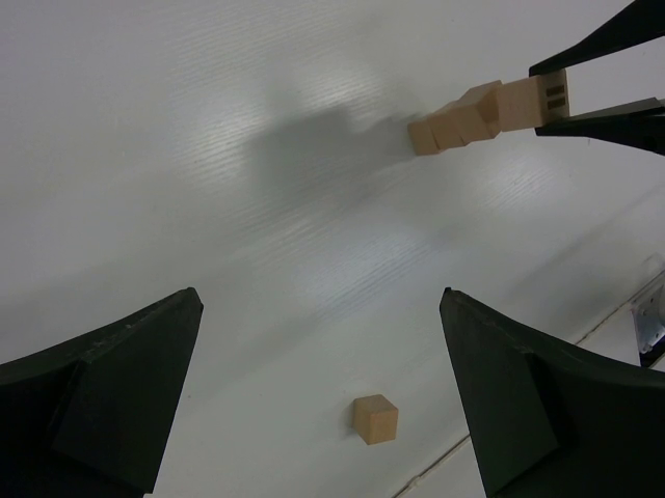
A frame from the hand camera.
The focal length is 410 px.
Q1. How about the wooden cube at x=375, y=414, does it exceed 8 centimetres across?
A1. No.

